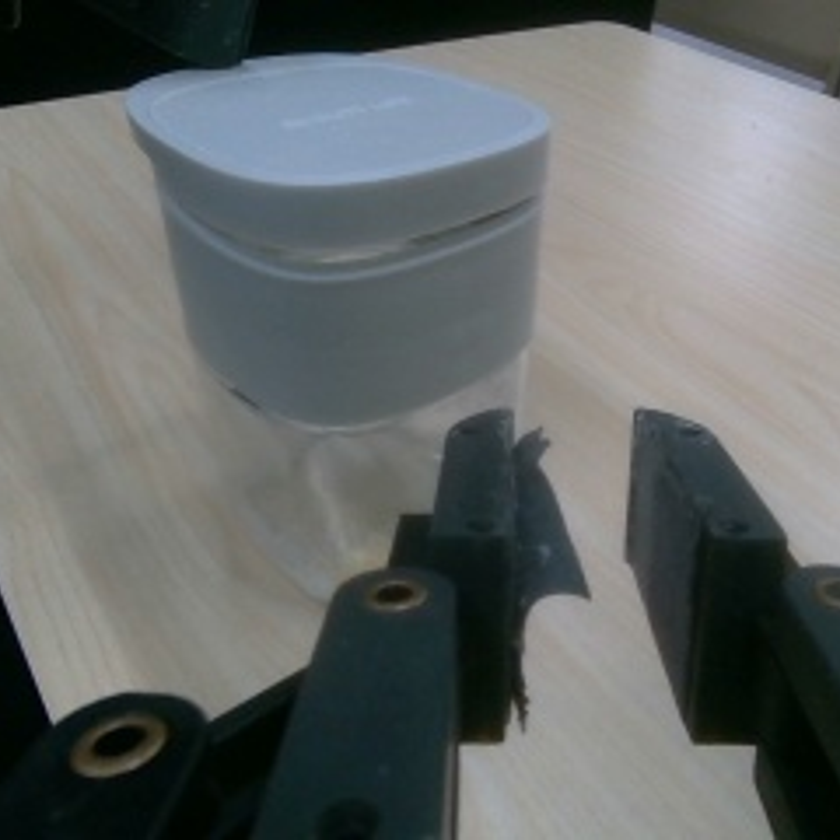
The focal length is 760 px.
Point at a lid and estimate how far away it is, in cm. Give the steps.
Position in the image: (327, 152)
Opposite edges: (148, 154), (544, 154)
Size in the image = 544 - 148 = 396 px
True size ≈ 7.7 cm
Depth = focal length · true size / size in the image = 760 · 7.7 / 396 = 14.8 cm
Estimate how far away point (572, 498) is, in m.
0.24
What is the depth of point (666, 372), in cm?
29.2
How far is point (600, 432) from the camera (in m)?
0.26
